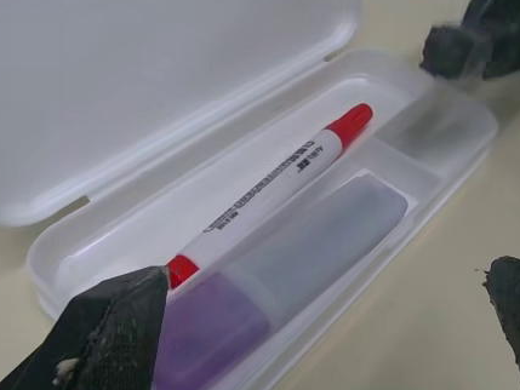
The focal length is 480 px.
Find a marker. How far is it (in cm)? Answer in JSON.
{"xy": [304, 166], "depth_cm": 20.3}
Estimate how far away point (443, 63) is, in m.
0.170
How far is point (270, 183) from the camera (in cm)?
19.3
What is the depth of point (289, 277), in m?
0.170
